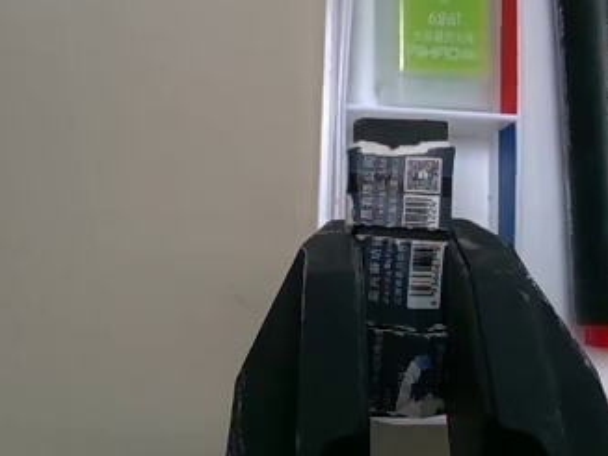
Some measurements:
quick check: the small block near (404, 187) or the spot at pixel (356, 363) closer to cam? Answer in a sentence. Depth-wise, of the small block near (404, 187) and the spot at pixel (356, 363), the nearer is the spot at pixel (356, 363).
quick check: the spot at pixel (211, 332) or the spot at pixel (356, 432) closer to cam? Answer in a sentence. Depth-wise, of the spot at pixel (211, 332) and the spot at pixel (356, 432), the nearer is the spot at pixel (356, 432).
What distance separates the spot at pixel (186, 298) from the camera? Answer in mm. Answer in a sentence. The spot at pixel (186, 298) has a depth from the camera of 154 millimeters.
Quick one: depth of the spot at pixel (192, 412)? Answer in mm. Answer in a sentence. The spot at pixel (192, 412) has a depth from the camera of 152 millimeters.
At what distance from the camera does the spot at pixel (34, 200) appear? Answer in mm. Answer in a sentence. The distance from the camera to the spot at pixel (34, 200) is 153 millimeters.
